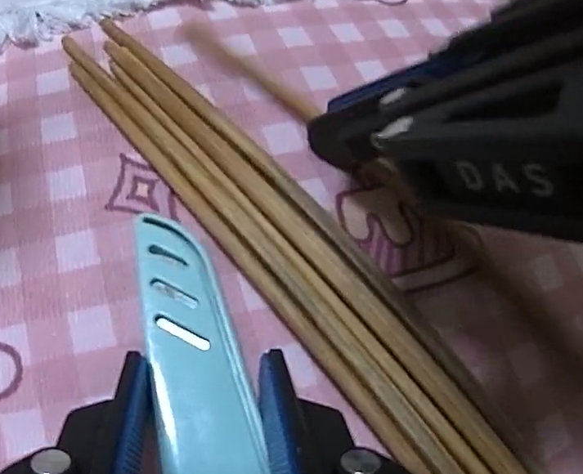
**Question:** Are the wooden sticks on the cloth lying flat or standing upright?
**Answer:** Lying flat.

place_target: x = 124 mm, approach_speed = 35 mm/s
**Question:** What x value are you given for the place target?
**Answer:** The place target's x value is 124 mm.

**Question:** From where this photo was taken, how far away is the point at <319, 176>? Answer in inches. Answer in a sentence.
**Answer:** It's 6.4 inches away.

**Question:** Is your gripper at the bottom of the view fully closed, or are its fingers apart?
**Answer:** Its fingers are apart.

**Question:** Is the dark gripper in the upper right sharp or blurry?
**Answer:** Somewhat blurry.

